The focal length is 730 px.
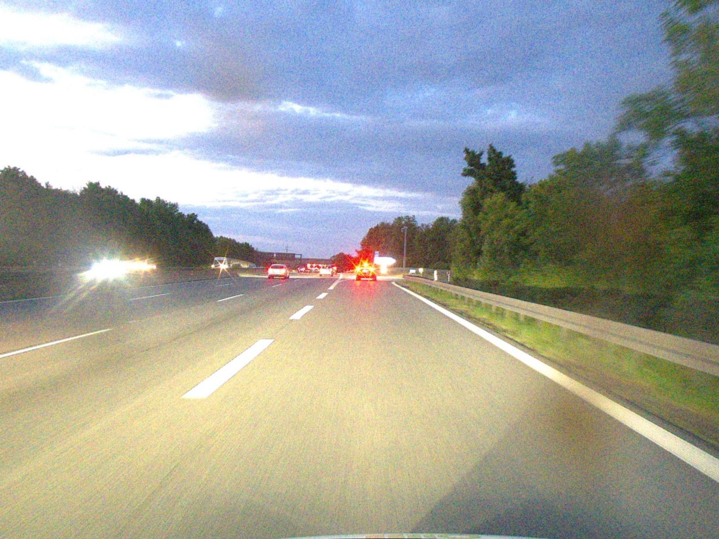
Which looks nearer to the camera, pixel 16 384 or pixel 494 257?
pixel 16 384

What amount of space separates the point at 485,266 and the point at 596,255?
32.1 feet

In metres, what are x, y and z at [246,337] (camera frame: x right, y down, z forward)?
(-2.32, 1.35, 15.05)

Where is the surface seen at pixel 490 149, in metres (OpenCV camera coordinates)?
(7.76, -6.77, 42.68)

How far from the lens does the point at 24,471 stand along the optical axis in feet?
17.8

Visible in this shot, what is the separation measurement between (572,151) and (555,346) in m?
19.7

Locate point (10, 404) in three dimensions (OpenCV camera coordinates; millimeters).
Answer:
(-3742, 1384, 7933)

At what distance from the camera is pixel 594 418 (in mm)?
7103

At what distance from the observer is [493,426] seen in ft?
22.3

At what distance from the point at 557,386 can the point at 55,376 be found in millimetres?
6611

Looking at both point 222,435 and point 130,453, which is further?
point 222,435

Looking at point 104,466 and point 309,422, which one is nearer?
point 104,466

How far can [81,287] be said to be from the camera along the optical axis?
3531 centimetres

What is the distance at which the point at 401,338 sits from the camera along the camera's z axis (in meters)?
15.0

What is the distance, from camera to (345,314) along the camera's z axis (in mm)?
21941

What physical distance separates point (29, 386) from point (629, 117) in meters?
14.8

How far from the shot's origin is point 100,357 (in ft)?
38.4

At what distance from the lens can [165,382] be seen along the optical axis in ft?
30.9

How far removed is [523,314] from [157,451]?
1379 cm

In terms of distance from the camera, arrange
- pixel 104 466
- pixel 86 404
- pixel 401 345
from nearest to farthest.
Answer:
pixel 104 466
pixel 86 404
pixel 401 345

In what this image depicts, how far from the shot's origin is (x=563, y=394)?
842 centimetres

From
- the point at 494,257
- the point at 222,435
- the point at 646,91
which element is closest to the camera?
the point at 222,435

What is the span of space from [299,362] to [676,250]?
9.78m
